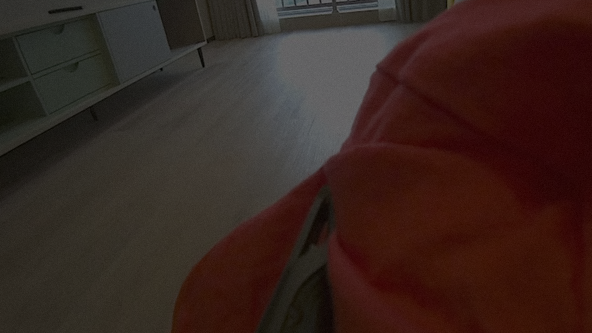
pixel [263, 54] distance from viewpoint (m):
2.82
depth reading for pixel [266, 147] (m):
1.43
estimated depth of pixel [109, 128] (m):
1.86
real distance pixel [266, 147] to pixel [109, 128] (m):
0.84
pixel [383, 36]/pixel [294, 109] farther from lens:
pixel [383, 36]
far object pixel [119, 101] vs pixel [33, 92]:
pixel [119, 101]
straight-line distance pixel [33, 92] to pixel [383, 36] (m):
2.13
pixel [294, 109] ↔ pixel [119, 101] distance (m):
1.06
